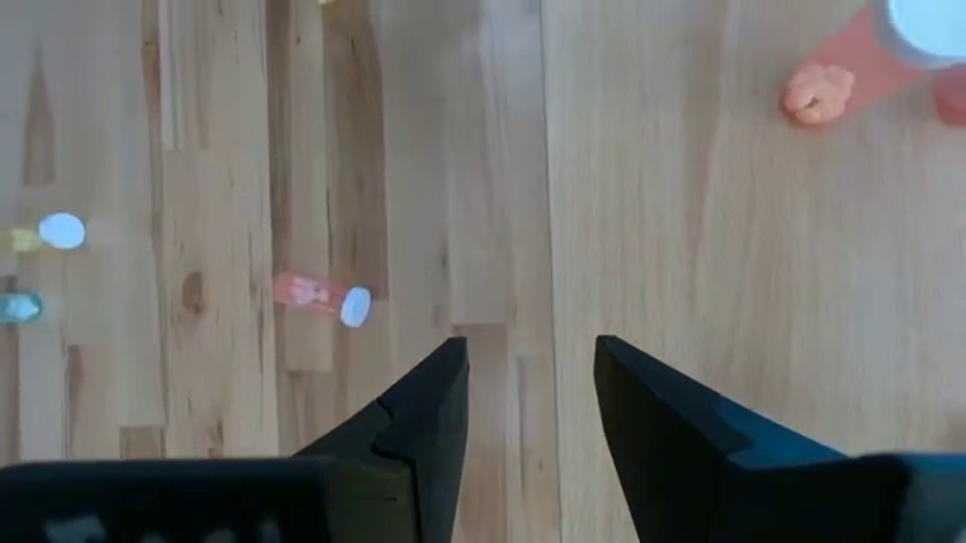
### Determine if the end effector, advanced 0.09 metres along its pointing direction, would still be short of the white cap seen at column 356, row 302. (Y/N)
Y

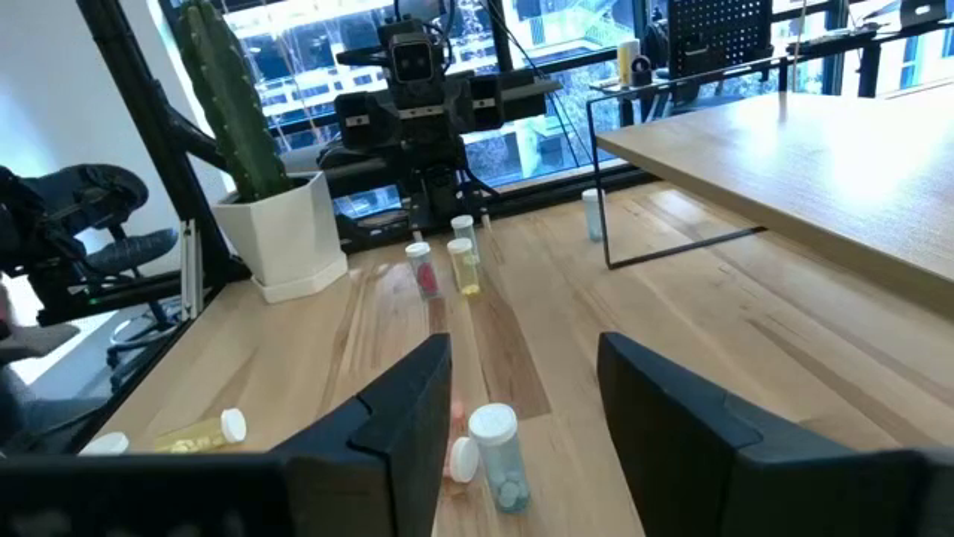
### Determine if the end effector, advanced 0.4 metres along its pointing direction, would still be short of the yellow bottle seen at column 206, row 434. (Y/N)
N

